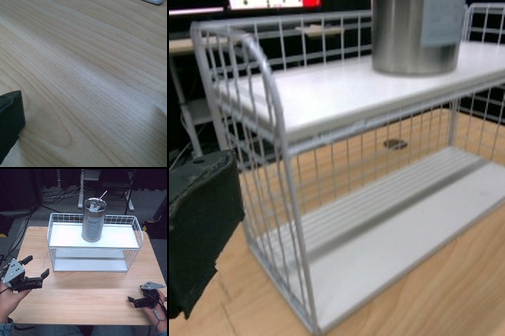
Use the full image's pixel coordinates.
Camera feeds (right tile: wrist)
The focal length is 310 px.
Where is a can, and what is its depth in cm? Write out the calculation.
Location: (414, 36)
Endpoints: (371, 38), (461, 38)
Size in the image = 461 - 371 = 90 px
Real size ≈ 8.3 cm
Distance from the camera = focal length · real size / size in the image = 310 · 8.3 / 90 = 28.6 cm
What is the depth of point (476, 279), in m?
0.328
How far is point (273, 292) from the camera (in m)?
0.322
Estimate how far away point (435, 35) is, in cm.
26.9
